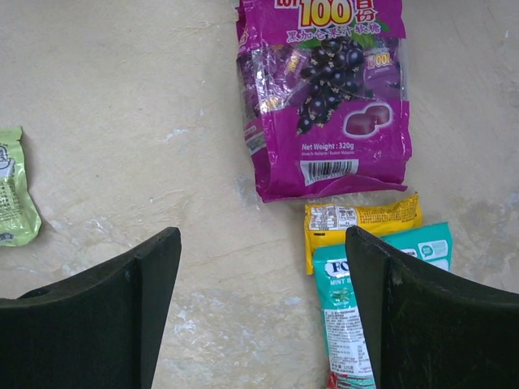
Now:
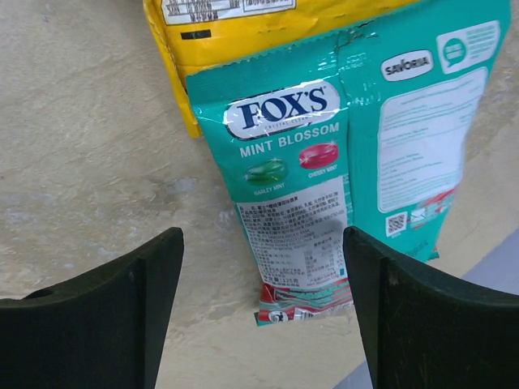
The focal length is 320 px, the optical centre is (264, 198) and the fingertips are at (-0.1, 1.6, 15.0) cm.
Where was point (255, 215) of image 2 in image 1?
[333, 317]
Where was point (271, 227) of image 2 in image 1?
[340, 326]
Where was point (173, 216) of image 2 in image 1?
[285, 318]
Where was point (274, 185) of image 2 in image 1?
[344, 302]
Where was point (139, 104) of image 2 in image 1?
[284, 258]
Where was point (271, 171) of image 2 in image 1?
[343, 294]
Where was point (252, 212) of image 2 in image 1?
[331, 315]
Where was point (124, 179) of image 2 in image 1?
[268, 292]
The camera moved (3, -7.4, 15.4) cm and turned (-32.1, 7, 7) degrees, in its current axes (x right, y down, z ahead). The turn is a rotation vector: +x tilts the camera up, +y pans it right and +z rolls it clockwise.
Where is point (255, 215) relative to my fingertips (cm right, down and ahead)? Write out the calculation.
In image 1: (333, 317)
Lens distortion: small
Corrected for the turn = (333, 317) rotated by (32.1, -7, -7) degrees = (293, 125)
Shift in y = 125 - 215 = -90 px
Pixels from centre = 125 - 198 = -73 px
Depth = (focal length * move down - pixels from centre * move ahead) / shift = (320 * (-7.4) - (-73) * 15.4) / (-90) = (-2368 - (-1124.2)) / (-90) = -1243.8 / (-90) = 13.8 cm
Right of the camera = (x - centre x) * depth / focal length = (255 - 264) * 13.8 / 320 = -0.4 cm
Down from the camera = (y - centre y) * depth / focal length = (215 - 198) * 13.8 / 320 = 0.7 cm
Offset = (right, down, depth) - fingertips = (-0.4, 0.7, 13.8) - (-0.1, 1.6, 15.0) = (-0.3, -0.9, -1.2) cm
Would the fingertips close on that exact spot? maybe
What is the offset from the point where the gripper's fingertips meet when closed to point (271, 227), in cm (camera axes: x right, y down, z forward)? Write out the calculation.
In image 1: (340, 326)
Lens distortion: small
Corrected for the turn = (340, 326) rotated by (32.1, -7, -7) degrees = (299, 132)
Shift in y = 132 - 227 = -95 px
Pixels from centre = 132 - 198 = -66 px
Depth = (focal length * move down - pixels from centre * move ahead) / shift = (320 * (-7.4) - (-66) * 15.4) / (-95) = (-2368 - (-1016.4)) / (-95) = -1351.6 / (-95) = 14.2 cm
Right of the camera = (x - centre x) * depth / focal length = (271 - 264) * 14.2 / 320 = 0.3 cm
Down from the camera = (y - centre y) * depth / focal length = (227 - 198) * 14.2 / 320 = 1.3 cm
Offset = (right, down, depth) - fingertips = (0.3, 1.3, 14.2) - (-0.1, 1.6, 15.0) = (0.4, -0.3, -0.8) cm
Would the fingertips close on that exact spot? yes
